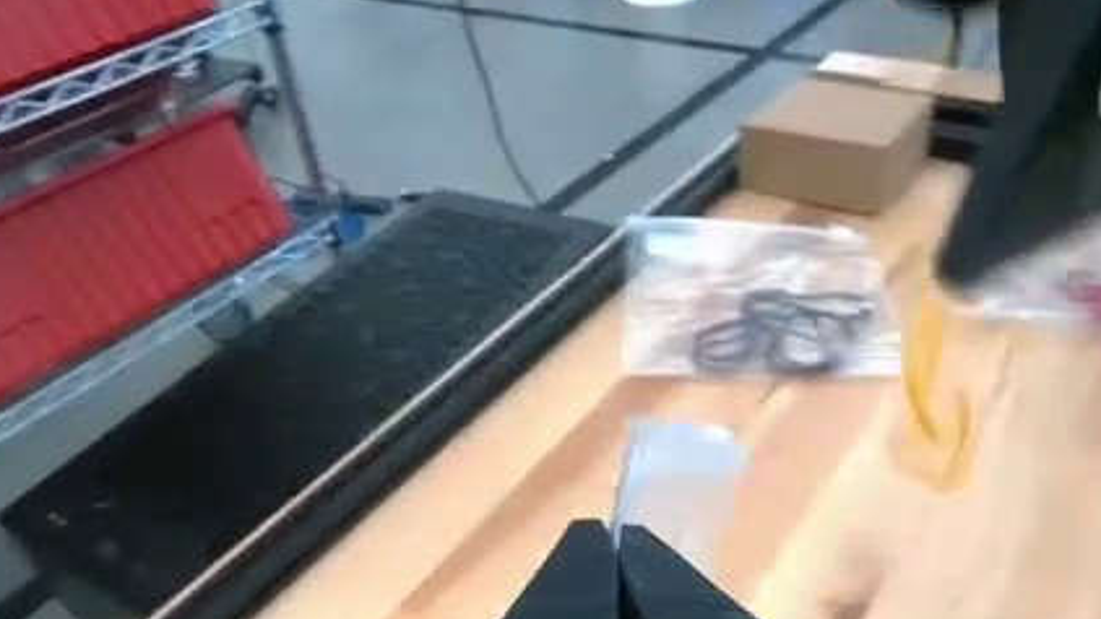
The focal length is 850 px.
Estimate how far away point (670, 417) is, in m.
0.463
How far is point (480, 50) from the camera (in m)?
3.254
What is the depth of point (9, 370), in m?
1.071
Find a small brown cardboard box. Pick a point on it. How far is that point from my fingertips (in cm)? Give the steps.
Where the fingertips would meet: pixel (610, 569), depth ≈ 11.0 cm
Small brown cardboard box: pixel (834, 144), depth ≈ 58.3 cm
Forward = object depth - fingertip depth = 58.3 - 11.0 = 47.3 cm
Right of the fingertips ≈ 19.9 cm
Down from the fingertips ≈ -21.2 cm
Total distance = √(forward² + right² + down²) = √(47.3² + 19.9² + (-21.2)²) = 55.5 cm
